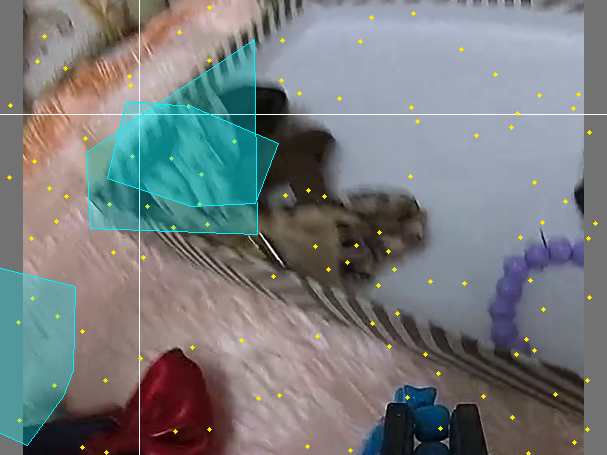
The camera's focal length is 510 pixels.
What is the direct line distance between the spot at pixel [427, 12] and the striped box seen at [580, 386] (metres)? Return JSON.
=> {"result_m": 0.278}
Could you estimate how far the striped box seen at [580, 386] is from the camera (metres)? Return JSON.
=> {"result_m": 0.116}
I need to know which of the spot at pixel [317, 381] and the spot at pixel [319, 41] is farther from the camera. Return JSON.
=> {"result": "spot at pixel [319, 41]"}
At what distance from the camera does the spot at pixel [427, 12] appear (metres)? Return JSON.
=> {"result_m": 0.319}
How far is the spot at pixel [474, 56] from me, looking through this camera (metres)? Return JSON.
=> {"result_m": 0.279}
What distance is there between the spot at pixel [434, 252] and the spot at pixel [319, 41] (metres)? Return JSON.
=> {"result_m": 0.229}
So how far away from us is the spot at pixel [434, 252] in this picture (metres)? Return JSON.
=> {"result_m": 0.199}
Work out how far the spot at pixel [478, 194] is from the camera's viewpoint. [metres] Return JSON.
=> {"result_m": 0.209}
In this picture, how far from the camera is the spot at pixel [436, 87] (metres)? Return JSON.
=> {"result_m": 0.272}
